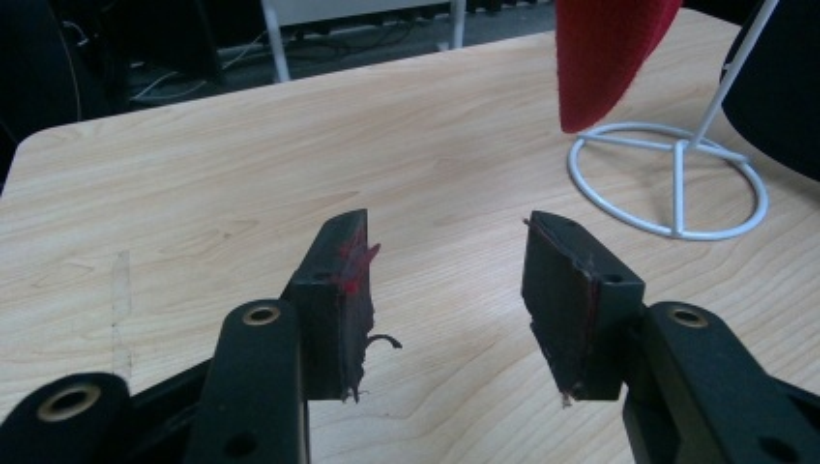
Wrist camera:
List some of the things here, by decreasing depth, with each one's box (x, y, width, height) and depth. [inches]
1. white wire stand: [261, 0, 205, 83]; 57.5 in
2. black object: [723, 0, 97, 180]; 12.1 in
3. white wire stand: [569, 0, 210, 242]; 11.3 in
4. black object: [0, 211, 383, 253]; 2.6 in
5. black object: [522, 211, 298, 253]; 2.6 in

